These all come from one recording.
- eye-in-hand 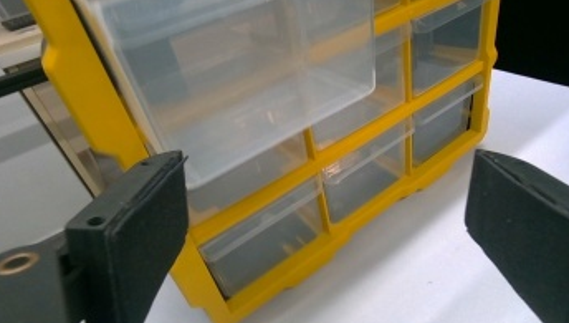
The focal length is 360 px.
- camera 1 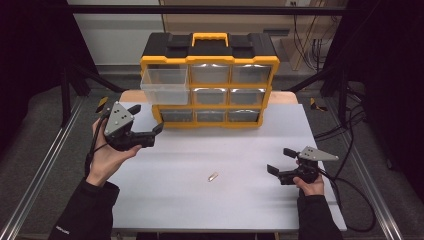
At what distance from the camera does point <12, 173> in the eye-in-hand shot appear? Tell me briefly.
Estimated at 117.3 cm.

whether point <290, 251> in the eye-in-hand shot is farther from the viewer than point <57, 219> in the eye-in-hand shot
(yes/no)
No.

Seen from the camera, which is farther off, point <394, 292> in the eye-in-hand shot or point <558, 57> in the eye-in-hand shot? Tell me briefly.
point <558, 57> in the eye-in-hand shot

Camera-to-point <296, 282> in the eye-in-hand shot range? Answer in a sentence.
The depth is 35.0 cm.

